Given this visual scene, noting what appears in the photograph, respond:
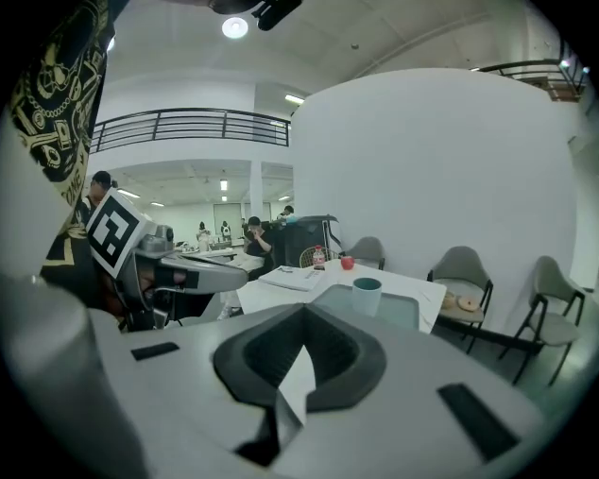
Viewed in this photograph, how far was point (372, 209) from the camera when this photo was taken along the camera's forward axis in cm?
152.5

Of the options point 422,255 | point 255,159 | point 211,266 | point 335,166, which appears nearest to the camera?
point 211,266

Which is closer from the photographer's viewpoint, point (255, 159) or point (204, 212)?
point (255, 159)

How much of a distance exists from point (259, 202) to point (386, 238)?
2.451 metres

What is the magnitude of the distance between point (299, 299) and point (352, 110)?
233.5 centimetres

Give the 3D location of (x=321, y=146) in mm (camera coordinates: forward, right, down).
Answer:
(2161, 376, -1583)

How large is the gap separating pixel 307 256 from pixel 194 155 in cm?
292.0

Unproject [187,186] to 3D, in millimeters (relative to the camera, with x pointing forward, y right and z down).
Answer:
(3850, -3702, -1720)

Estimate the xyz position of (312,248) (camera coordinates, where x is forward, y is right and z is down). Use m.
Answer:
(1.491, 0.134, 0.100)

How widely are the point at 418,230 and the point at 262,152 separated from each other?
3.128m

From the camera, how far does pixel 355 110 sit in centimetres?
143.4

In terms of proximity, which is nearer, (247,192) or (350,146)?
(350,146)

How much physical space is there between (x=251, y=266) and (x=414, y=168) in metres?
2.061

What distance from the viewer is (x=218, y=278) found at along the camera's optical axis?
0.496 ft

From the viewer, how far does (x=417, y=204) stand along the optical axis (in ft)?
3.549

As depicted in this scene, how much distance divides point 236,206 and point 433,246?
6913 mm

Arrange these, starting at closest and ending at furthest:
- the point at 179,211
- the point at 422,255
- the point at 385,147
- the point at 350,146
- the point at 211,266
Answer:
the point at 211,266 < the point at 422,255 < the point at 385,147 < the point at 350,146 < the point at 179,211

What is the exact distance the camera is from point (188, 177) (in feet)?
10.541

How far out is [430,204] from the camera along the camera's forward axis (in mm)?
974

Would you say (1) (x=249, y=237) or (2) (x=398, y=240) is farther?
(1) (x=249, y=237)

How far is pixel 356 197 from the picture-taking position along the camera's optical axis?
1.709 m

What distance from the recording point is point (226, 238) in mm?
5987

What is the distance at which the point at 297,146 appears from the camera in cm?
286.6
